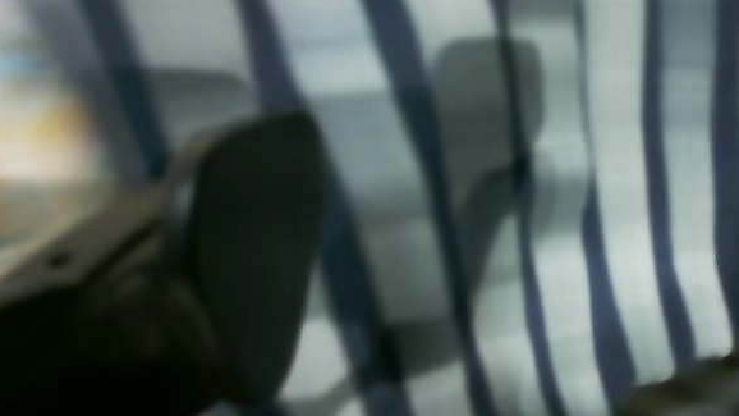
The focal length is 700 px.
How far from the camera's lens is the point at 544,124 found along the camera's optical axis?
19.4 cm

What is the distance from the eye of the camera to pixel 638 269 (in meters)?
0.212

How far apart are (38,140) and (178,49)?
3.3cm

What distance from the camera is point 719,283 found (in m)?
0.207

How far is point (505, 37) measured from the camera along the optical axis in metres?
0.186

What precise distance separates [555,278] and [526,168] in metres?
0.036

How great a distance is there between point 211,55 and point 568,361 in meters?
0.132

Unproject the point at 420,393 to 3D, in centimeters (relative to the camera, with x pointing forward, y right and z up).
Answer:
(19.6, 1.5, -5.1)

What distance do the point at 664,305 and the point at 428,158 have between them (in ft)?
0.315

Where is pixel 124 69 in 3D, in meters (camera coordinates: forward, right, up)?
(0.164, -0.049, 0.029)

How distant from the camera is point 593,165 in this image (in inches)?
7.96

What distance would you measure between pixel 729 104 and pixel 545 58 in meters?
0.069

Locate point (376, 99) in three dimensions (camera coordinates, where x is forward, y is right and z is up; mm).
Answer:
(179, 3, 27)

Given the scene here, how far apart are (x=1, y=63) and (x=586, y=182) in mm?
142

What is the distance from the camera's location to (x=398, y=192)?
0.185 meters

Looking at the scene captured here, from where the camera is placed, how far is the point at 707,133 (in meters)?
0.207

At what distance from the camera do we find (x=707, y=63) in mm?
206

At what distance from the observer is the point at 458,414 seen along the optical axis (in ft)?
0.657
